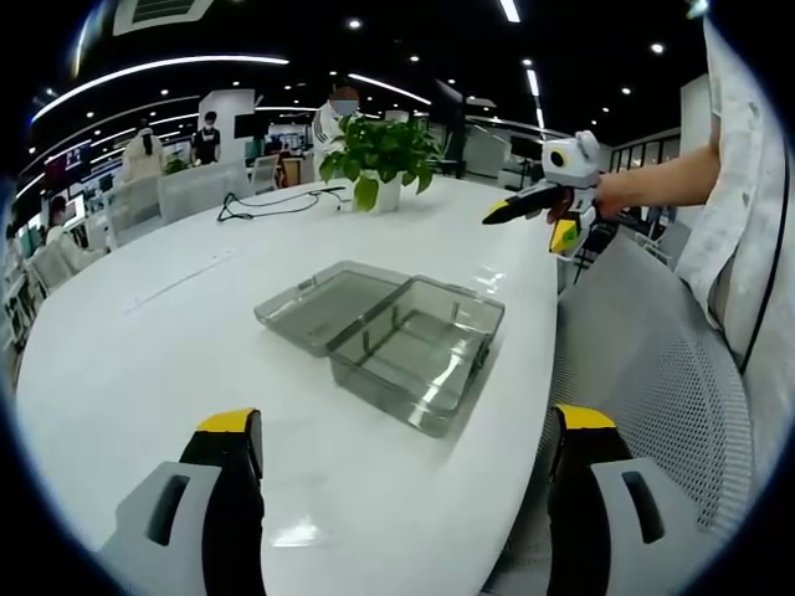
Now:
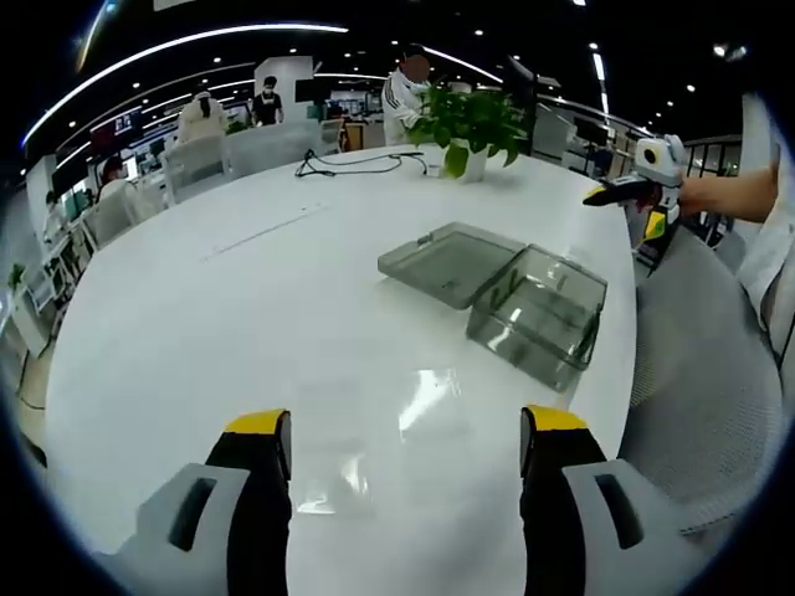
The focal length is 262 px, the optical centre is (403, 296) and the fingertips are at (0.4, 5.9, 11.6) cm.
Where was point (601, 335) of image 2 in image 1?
[500, 363]
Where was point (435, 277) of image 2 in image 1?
[304, 325]
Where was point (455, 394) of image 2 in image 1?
[312, 446]
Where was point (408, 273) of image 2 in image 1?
[280, 323]
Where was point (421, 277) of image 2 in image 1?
[290, 326]
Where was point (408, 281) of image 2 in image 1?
[279, 330]
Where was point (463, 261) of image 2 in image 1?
[343, 302]
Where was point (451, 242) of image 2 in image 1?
[338, 283]
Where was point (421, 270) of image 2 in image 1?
[295, 317]
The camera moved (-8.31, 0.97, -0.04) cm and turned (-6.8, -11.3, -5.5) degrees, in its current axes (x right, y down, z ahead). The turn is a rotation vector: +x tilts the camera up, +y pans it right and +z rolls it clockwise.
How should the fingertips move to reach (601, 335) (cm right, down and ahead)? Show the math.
In image 1: (500, 363)
Lens distortion: too large to triangulate
Depth ≈ 24.2 cm
Right of the camera ≈ 23.5 cm
Down from the camera ≈ 4.6 cm
Offset = (right, down, depth) - fingertips = (23.5, 4.6, 24.2) - (0.4, 5.9, 11.6) = (23.1, -1.3, 12.6) cm
Would the fingertips close on that exact spot? no
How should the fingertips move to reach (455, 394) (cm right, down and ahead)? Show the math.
In image 1: (312, 446)
Lens distortion: too large to triangulate
Depth ≈ 19.5 cm
Right of the camera ≈ 4.1 cm
Down from the camera ≈ 7.7 cm
Offset = (right, down, depth) - fingertips = (4.1, 7.7, 19.5) - (0.4, 5.9, 11.6) = (3.7, 1.8, 7.9) cm
Would the fingertips close on that exact spot? no
